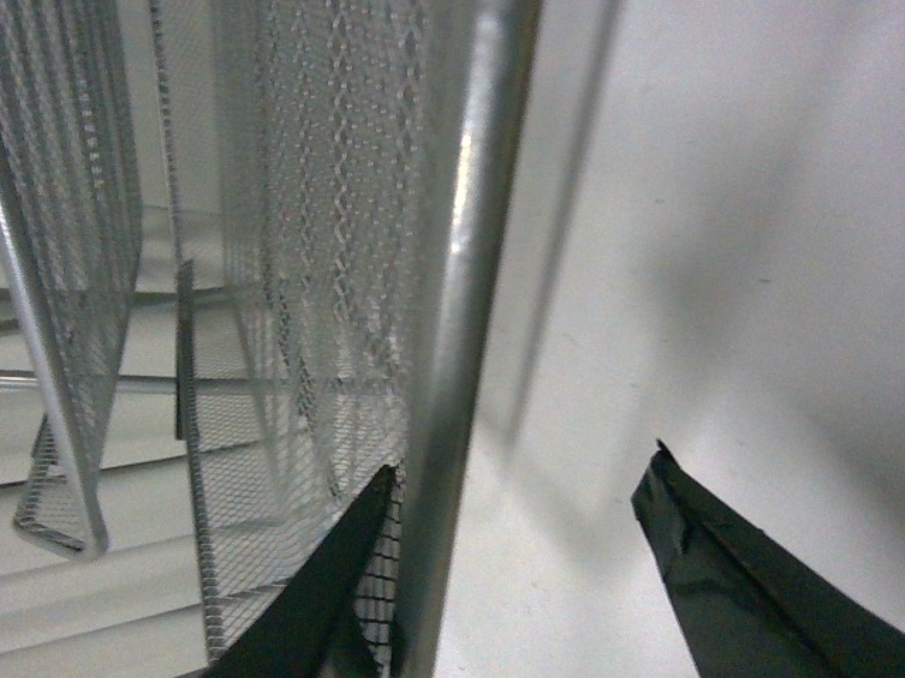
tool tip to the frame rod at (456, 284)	4cm
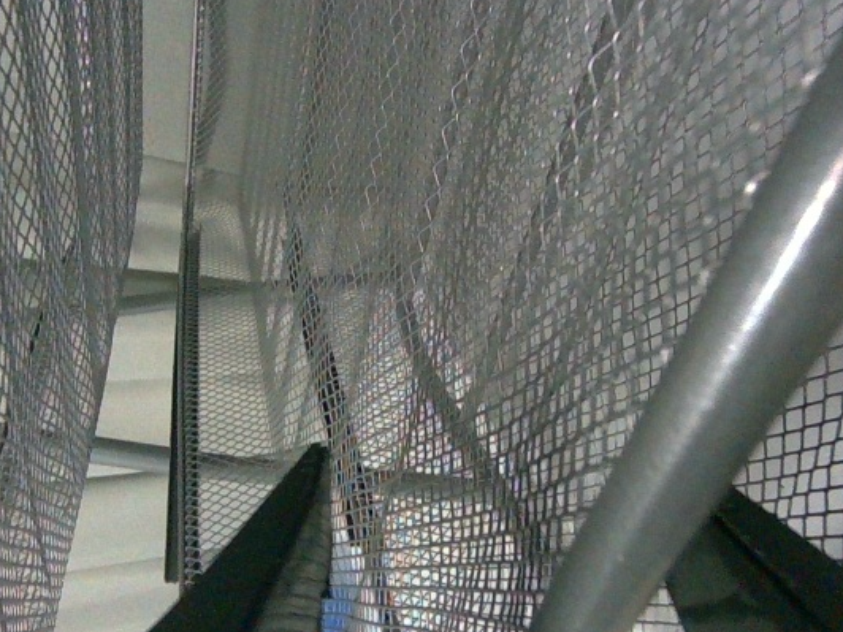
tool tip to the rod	4cm
